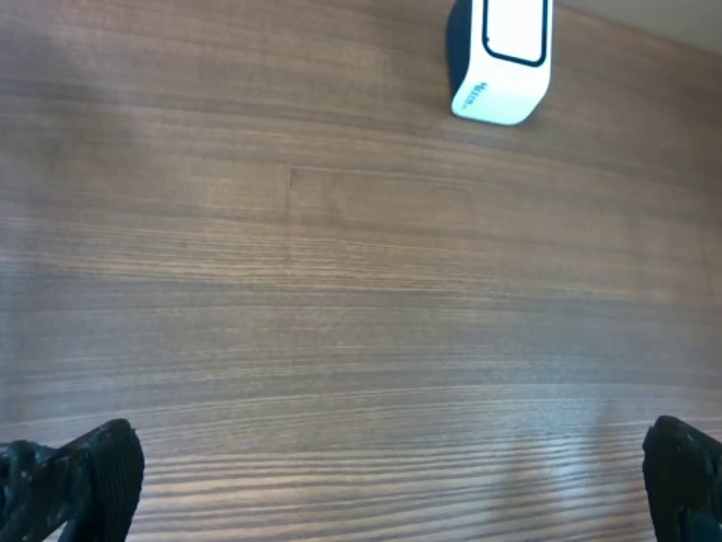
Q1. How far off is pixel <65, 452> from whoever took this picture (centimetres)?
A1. Roughly 8.1 centimetres

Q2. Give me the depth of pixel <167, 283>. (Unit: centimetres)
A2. Roughly 35.2 centimetres

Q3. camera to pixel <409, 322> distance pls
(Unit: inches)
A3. Roughly 15.7 inches

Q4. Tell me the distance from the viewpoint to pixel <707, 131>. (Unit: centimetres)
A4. Roughly 60.8 centimetres

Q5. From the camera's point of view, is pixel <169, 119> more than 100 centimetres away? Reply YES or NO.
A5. NO

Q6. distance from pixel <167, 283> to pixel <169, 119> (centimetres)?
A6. Roughly 13.4 centimetres

